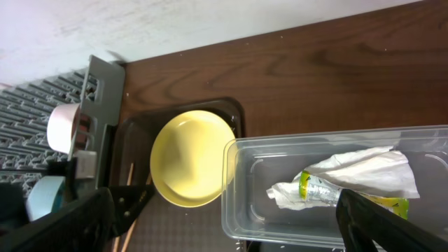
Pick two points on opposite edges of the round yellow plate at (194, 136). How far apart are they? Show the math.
Real span ~ 18.6 cm
Edge pixels: (178, 205), (201, 111)
Span in pixels = sqrt((201 - 178)**2 + (205 - 111)**2) = 97 px
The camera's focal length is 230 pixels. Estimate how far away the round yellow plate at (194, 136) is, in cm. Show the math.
Distance = focal length * real span / span in pixels = 230 * 18.6 / 97 = 44.1 cm
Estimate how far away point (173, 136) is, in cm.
48.2
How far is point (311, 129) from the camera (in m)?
0.39
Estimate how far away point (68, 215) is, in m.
0.07
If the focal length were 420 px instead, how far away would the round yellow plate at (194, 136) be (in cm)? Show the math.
Distance = focal length * real span / span in pixels = 420 * 18.6 / 97 = 80.5 cm
